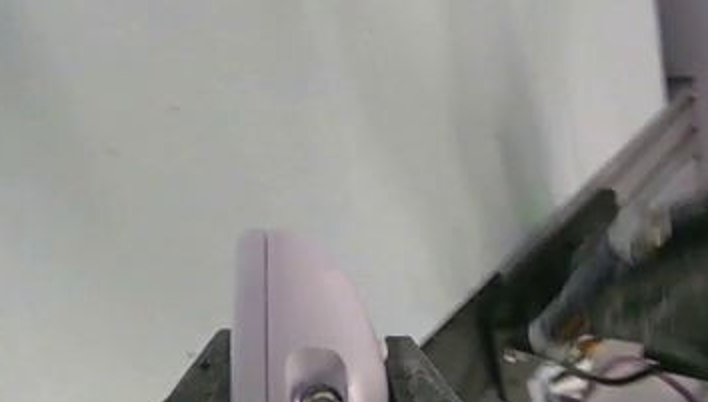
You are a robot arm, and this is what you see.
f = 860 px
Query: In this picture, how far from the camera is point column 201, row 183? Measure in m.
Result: 0.356 m
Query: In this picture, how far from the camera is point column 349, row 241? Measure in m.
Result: 0.434 m
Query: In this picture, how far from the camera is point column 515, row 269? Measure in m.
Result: 0.561 m
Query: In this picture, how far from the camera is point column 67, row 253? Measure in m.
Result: 0.309 m
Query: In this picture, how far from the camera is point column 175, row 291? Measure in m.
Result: 0.348 m
